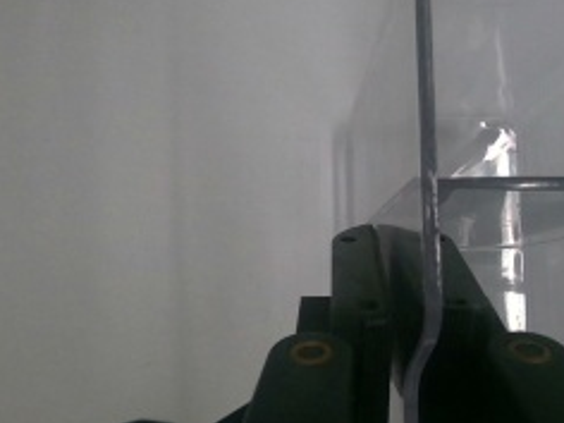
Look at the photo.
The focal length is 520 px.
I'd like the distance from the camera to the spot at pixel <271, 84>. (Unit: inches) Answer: 7.0 inches
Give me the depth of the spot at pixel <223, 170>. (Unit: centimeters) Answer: 17.3 centimeters
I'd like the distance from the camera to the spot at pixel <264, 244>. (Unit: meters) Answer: 0.170 meters
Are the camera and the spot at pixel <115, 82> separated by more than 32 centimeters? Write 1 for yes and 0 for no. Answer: 0
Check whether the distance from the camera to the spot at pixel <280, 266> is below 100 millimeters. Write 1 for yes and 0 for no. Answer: 0
